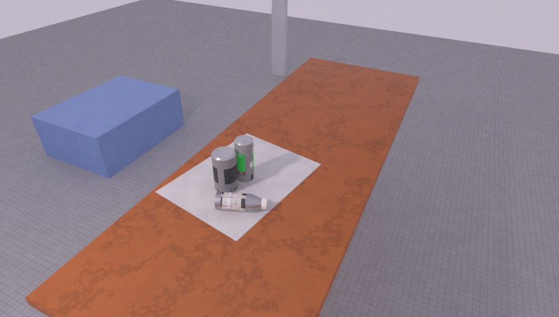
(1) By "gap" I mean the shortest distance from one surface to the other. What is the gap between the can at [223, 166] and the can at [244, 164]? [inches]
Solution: 0.3
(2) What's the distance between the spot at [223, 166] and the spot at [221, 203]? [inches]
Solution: 3.9
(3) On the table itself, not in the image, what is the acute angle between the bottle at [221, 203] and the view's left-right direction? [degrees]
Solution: 4
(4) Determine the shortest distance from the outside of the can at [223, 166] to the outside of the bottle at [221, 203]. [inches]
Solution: 1.0
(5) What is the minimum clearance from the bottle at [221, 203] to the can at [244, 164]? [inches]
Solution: 3.3
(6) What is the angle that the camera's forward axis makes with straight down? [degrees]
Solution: 55
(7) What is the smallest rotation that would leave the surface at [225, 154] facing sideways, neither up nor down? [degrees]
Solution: 89
